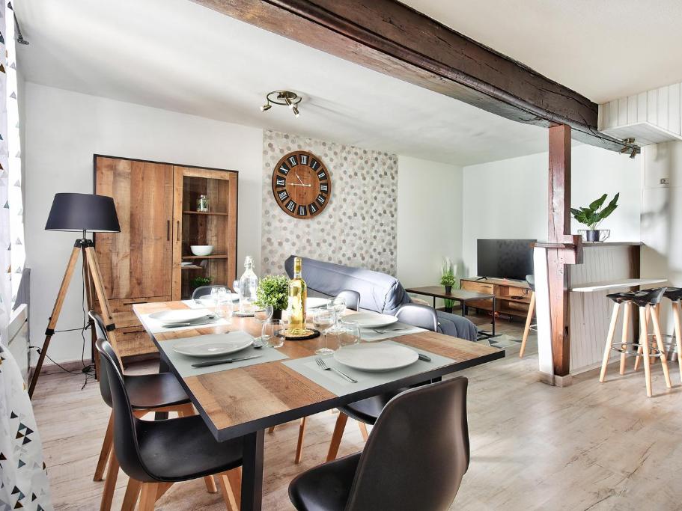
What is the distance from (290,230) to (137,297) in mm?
1867

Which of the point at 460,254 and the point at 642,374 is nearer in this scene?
the point at 642,374

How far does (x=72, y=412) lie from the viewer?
8.82 feet

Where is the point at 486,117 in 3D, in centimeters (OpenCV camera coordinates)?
(148, -141, 400)

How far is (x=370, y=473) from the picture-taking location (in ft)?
2.98

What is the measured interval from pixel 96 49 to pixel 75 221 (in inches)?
46.4

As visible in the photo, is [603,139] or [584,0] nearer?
[584,0]

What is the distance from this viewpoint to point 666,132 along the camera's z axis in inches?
118

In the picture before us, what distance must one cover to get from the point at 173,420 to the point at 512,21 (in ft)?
8.35

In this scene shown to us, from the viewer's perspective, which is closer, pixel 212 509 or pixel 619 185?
pixel 212 509

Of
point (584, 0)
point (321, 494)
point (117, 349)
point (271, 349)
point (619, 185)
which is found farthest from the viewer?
point (619, 185)

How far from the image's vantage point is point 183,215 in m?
3.82

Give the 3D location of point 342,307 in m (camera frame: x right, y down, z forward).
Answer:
(0.01, 0.21, 1.62)

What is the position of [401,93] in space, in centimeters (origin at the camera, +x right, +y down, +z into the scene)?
(52, -139, 341)

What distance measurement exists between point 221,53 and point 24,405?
2.31 metres

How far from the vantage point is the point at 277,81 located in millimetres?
3195

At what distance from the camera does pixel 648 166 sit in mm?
3858

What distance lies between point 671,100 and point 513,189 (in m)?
2.88

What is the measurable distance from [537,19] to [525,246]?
383 centimetres

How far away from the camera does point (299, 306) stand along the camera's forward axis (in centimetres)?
165

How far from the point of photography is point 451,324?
9.59ft

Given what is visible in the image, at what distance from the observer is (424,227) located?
616 centimetres

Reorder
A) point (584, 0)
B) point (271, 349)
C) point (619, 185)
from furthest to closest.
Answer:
1. point (619, 185)
2. point (584, 0)
3. point (271, 349)
